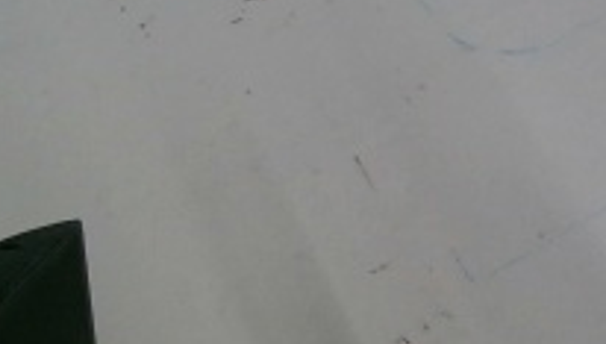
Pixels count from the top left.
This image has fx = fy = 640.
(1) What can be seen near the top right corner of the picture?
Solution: It is a faint, curved bluish line on the pale surface.
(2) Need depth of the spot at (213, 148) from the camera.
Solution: The spot at (213, 148) sits about 259 mm away.
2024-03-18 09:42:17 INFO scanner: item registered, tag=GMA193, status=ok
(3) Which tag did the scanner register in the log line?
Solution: GMA193
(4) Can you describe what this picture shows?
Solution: A close view of a pale, greyish-white surface with scattered dark specks and faint lines, and a dark angular shape poking in at the lower left.
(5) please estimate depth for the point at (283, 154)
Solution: Maybe 256 mm.
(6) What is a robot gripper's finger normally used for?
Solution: It is used for grasping and holding objects.
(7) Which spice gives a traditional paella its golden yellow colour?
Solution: Saffron
